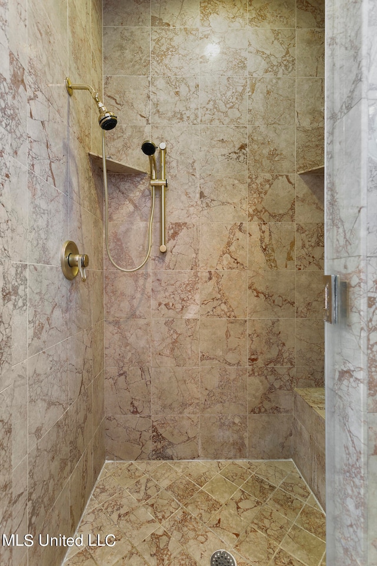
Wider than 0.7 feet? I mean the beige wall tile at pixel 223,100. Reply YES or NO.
YES
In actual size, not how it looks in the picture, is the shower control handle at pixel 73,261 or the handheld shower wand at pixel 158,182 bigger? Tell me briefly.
The handheld shower wand is the larger one.
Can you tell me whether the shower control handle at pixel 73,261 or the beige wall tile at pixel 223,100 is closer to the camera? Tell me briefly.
That's the shower control handle.
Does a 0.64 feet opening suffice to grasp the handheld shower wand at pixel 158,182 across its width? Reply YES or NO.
YES
